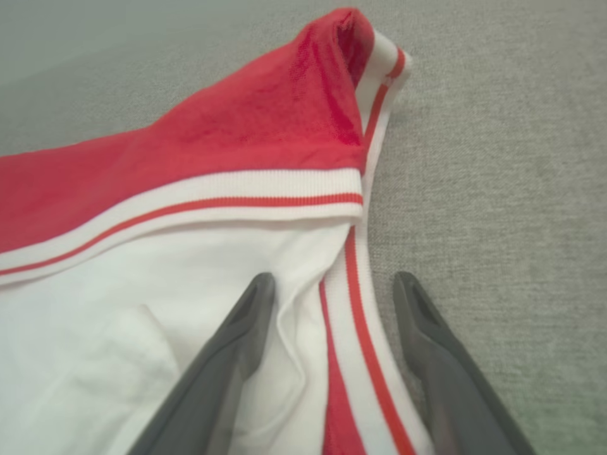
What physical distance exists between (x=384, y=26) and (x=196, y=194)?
155 mm

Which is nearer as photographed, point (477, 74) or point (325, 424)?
point (325, 424)

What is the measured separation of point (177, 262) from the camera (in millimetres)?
105

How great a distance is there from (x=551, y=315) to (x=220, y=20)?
1.046 feet

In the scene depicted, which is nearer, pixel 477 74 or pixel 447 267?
pixel 447 267

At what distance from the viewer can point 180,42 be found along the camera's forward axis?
27.8 centimetres

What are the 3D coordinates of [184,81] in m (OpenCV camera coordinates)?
(-0.078, -0.095, 0.215)

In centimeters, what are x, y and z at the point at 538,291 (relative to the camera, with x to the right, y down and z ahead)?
(6.3, 1.7, 7.7)

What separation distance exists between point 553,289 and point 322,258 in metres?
0.064

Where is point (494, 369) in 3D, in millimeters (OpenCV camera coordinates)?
(48, 35, 72)

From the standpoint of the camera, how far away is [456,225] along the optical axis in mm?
94

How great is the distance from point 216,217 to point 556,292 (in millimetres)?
99

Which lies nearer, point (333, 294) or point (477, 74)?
point (333, 294)

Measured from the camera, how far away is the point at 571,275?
7.7 cm

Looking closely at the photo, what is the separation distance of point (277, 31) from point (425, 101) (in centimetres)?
14.3

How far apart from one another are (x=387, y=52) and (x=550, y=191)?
7.0 cm

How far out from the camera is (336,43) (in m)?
0.101

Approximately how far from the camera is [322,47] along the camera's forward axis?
0.102 metres

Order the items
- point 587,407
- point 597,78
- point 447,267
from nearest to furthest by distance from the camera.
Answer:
point 587,407 < point 447,267 < point 597,78

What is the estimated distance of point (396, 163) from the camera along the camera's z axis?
0.379ft

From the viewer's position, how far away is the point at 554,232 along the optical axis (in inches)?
3.31

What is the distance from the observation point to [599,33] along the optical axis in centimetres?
13.0

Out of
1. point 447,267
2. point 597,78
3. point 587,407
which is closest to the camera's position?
point 587,407
